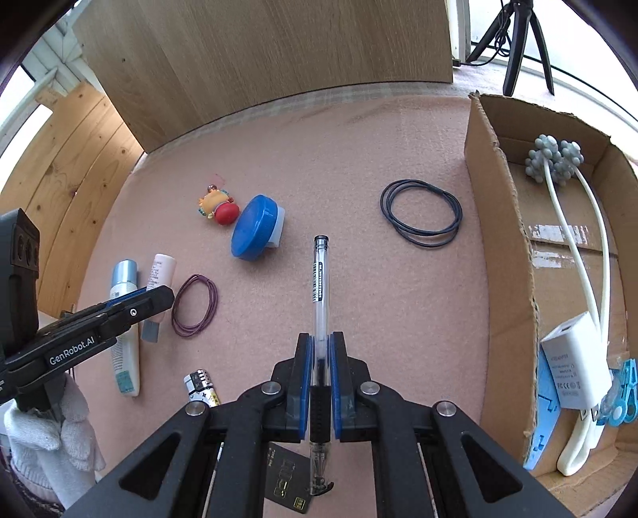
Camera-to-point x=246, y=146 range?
24.8 cm
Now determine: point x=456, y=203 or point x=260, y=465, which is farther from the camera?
point x=456, y=203
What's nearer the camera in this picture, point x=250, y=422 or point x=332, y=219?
point x=250, y=422
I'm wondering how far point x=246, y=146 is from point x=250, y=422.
27.7 cm
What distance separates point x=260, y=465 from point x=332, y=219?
16.0 cm
